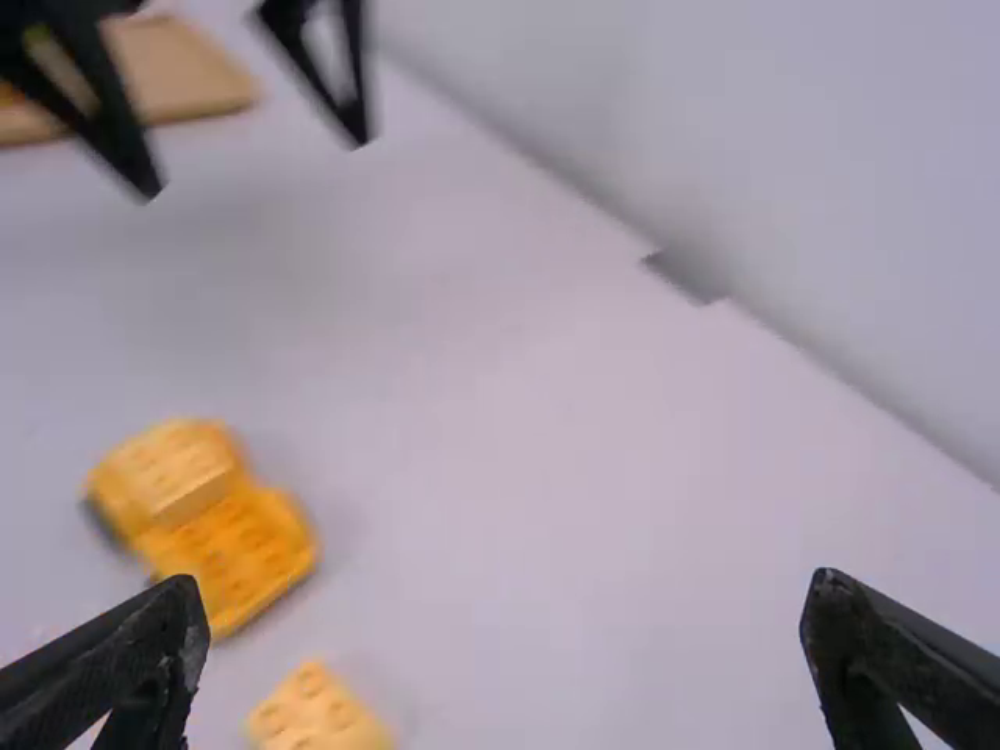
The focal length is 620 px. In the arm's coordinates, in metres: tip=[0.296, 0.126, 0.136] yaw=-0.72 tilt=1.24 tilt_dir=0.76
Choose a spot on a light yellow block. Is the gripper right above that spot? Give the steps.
Light yellow block: pixel (310, 714)
Going straight down, the gripper lands: below the image
Error right in the image ≈ -0.035 m
Error up in the image ≈ 0.024 m
Image right, in the arm's axes = (cos(yaw), sin(yaw)) = (cos(-0.72), sin(-0.72)) = (0.752, -0.659)
Image up, in the arm's axes = (-sin(yaw), cos(yaw)) = (0.659, 0.752)
Move = error right × image right + error up × image up = -0.035 × (0.752, -0.659) + 0.024 × (0.659, 0.752) = (-0.011, 0.041) m
Target = tip + move = (0.296, 0.126) + (-0.011, 0.041) = (0.285, 0.167) m
Distance to move = √((-0.011)² + 0.041²) = 0.042 m
Lined up (within 0.02 m)? 0.042 ≥ 0.02, so no
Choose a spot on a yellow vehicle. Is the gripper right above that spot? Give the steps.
Yellow vehicle: pixel (175, 491)
Going straight down, the gripper lands: below the image
Error right in the image ≈ -0.101 m
Error up in the image ≈ 0.095 m
Image right, in the arm's axes = (cos(yaw), sin(yaw)) = (cos(-0.72), sin(-0.72)) = (0.752, -0.659)
Image up, in the arm's axes = (-sin(yaw), cos(yaw)) = (0.659, 0.752)
Move = error right × image right + error up × image up = -0.101 × (0.752, -0.659) + 0.095 × (0.659, 0.752) = (-0.013, 0.138) m
Target = tip + move = (0.296, 0.126) + (-0.013, 0.138) = (0.283, 0.264) m
Distance to move = √((-0.013)² + 0.138²) = 0.139 m
Lined up (within 0.02 m)? 0.139 ≥ 0.02, so no
